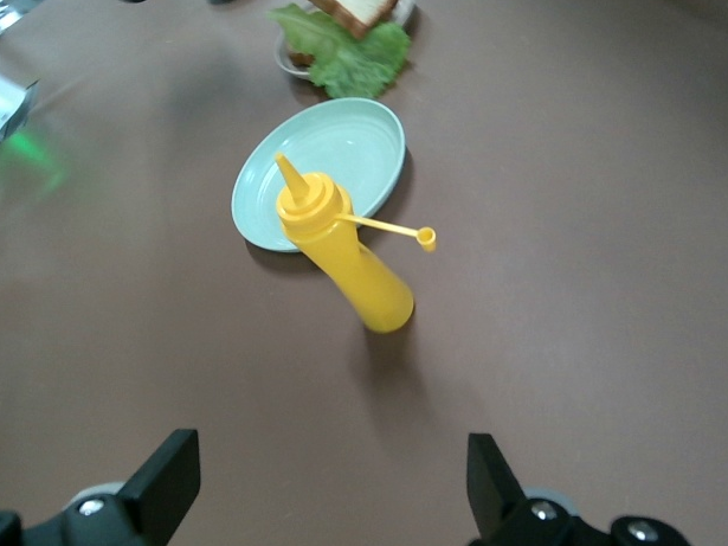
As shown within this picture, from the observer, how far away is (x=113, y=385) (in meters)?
0.466

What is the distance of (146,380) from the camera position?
451mm

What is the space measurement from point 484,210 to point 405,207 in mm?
75

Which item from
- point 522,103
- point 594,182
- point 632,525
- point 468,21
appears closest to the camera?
point 632,525

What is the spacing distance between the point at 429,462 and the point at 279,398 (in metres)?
0.137

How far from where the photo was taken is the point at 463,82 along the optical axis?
1.597 ft

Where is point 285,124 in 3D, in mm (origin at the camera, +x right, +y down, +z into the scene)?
(-90, -171, 531)

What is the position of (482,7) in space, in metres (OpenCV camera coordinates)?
(0.141, -0.315, 0.541)

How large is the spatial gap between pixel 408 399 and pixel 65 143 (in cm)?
81.5

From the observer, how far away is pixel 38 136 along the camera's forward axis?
2.911ft

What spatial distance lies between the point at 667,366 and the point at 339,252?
0.216m

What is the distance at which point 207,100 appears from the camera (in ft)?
2.269

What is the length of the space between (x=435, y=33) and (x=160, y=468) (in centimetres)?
56.6

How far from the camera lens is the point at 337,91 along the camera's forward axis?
0.535m

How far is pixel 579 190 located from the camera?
367 millimetres

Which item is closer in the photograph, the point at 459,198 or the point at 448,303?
the point at 448,303

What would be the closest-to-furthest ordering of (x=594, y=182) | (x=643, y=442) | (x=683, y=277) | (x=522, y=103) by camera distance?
(x=643, y=442), (x=683, y=277), (x=594, y=182), (x=522, y=103)

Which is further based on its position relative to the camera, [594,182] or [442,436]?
[594,182]

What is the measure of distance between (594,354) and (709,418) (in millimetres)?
69

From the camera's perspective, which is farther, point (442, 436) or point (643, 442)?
point (442, 436)

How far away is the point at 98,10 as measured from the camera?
1160mm

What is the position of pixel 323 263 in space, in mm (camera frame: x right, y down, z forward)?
(-25, -6, 287)

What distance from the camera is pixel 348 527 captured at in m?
0.305
